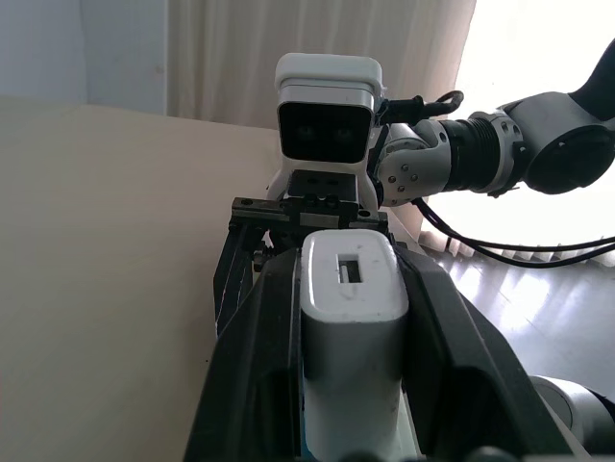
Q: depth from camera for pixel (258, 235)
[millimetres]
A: About 184 mm.
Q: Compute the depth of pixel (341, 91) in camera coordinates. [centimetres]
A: About 15.8 cm.
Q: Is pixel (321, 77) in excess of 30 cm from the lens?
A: No.
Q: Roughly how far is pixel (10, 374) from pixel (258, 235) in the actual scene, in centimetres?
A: About 12.0 cm.
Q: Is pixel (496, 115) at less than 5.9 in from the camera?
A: No.
